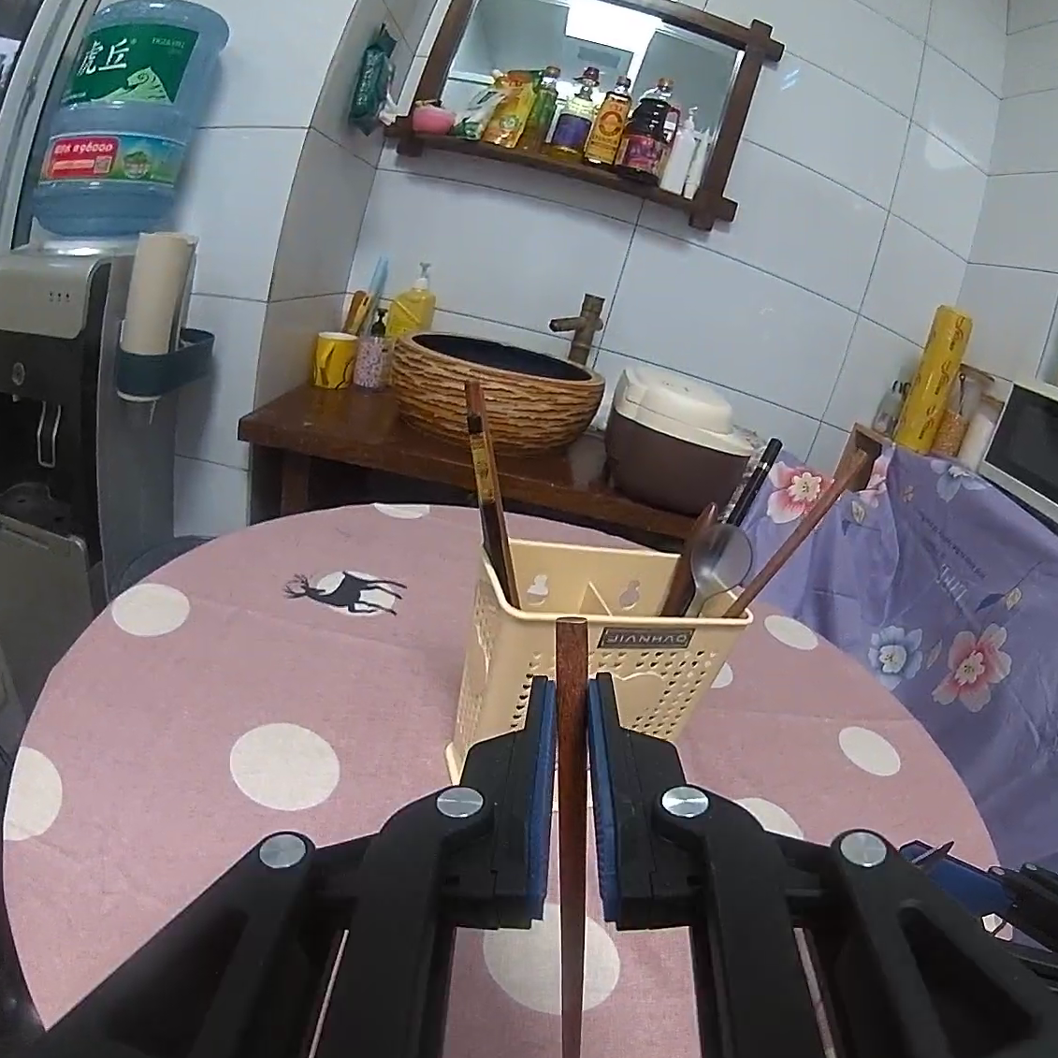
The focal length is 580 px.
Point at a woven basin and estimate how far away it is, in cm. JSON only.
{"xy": [542, 400], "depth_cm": 87.1}
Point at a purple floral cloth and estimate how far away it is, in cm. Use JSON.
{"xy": [1046, 738], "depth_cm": 58.7}
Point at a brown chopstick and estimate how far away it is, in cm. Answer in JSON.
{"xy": [489, 519], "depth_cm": 27.3}
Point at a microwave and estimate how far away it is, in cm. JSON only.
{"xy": [1040, 460], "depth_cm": 83.2}
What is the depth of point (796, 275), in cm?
117.6
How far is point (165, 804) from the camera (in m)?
0.240
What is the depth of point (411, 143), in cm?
97.2
